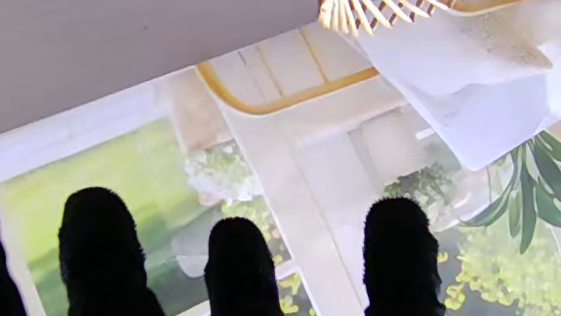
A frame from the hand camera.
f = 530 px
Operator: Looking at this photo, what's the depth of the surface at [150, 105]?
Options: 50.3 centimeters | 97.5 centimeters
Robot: 50.3 centimeters
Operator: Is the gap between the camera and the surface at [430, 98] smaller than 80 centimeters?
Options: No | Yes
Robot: Yes
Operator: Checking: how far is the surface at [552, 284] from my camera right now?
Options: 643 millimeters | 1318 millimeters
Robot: 643 millimeters
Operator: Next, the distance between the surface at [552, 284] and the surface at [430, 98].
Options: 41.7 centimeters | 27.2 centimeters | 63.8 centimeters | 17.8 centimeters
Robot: 27.2 centimeters
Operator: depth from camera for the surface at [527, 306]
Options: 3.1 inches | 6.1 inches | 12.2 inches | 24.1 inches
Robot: 24.1 inches
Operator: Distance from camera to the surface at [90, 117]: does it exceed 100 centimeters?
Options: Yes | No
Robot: No
